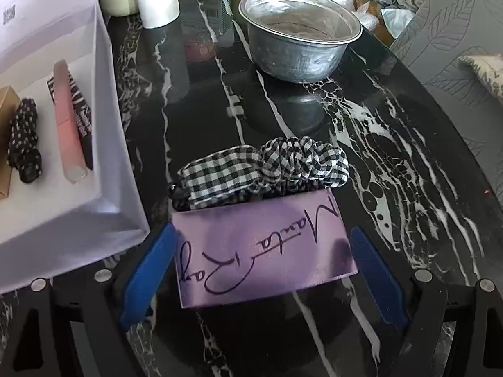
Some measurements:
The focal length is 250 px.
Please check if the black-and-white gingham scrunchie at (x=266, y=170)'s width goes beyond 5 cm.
No

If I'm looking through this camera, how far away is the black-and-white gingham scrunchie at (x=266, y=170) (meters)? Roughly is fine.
0.12 m

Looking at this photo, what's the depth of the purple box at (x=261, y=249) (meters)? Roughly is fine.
0.12 m

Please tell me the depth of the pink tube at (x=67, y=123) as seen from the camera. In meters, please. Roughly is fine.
0.13 m

